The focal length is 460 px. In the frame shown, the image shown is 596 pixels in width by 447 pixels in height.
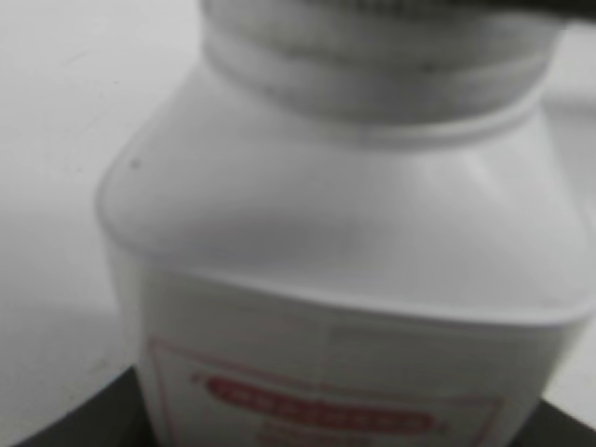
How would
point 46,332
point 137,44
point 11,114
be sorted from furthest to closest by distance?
1. point 137,44
2. point 11,114
3. point 46,332

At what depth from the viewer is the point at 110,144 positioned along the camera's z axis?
8.47 inches

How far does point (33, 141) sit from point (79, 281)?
0.317ft

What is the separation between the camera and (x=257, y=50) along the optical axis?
0.872 ft

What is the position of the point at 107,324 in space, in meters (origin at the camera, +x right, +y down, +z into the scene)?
(-0.058, 0.035, 0.140)

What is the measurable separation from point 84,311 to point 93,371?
0.02 metres

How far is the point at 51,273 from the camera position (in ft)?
0.51

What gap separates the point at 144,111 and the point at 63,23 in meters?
0.14

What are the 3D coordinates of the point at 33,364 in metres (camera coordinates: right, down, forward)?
(-0.073, 0.043, 0.128)

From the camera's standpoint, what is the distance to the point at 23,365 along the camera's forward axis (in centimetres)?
12.8

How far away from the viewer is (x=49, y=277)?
15.3 cm

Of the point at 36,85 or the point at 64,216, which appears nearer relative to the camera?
the point at 64,216

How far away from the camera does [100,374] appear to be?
0.13 metres

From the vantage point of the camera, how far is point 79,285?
15.1cm

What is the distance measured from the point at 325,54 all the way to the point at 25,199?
0.17 meters

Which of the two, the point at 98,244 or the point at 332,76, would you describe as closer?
the point at 98,244

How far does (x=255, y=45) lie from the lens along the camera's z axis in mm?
265
